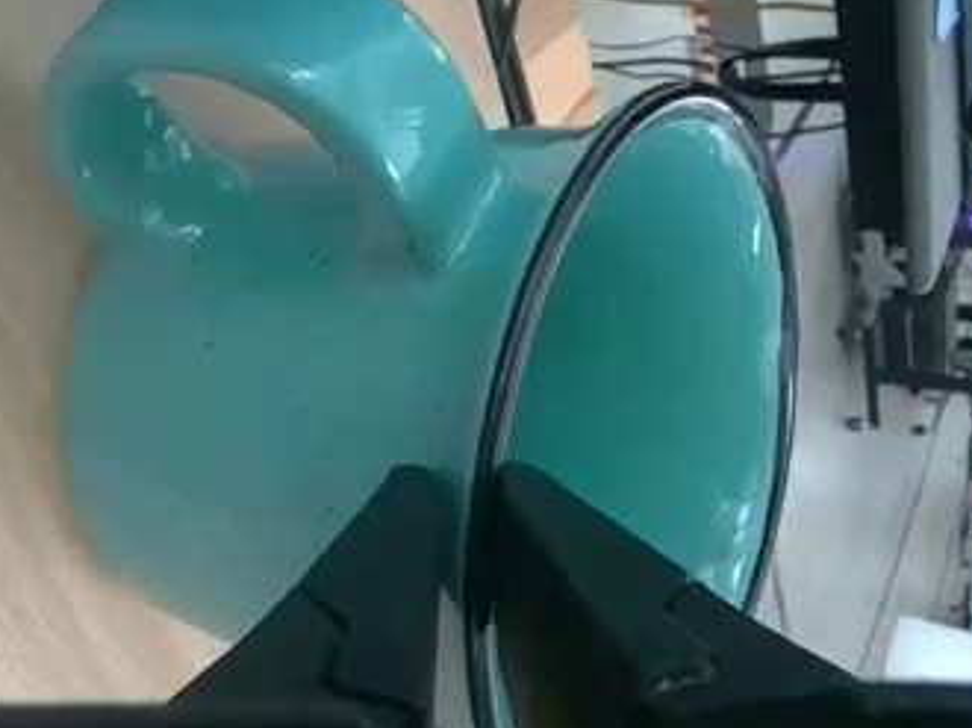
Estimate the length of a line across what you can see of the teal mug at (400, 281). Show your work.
Physical size: about 12.6 cm
Opposite edges: (83, 301), (791, 257)
Size in pixels = sqrt((791 - 83)^2 + (301 - 257)^2) = 709 px
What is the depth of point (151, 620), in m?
0.194
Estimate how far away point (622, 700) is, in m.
0.066
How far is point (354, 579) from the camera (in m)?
0.075
